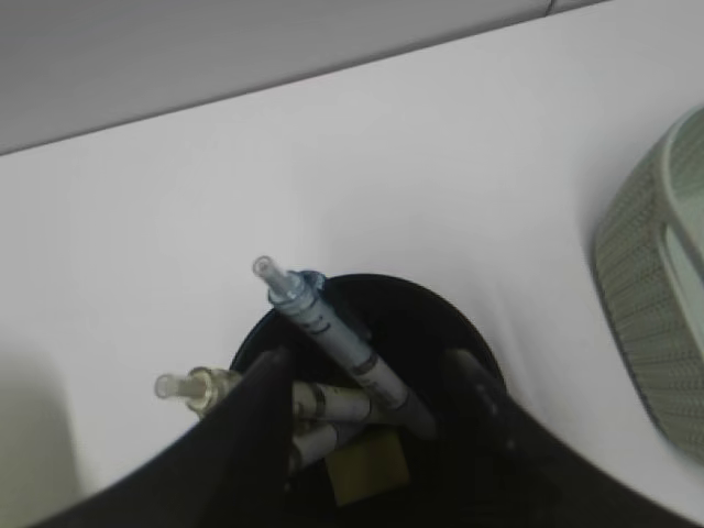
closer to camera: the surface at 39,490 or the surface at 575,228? surface at 39,490
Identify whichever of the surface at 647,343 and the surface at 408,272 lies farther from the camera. surface at 408,272
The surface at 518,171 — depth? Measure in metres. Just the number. 0.290
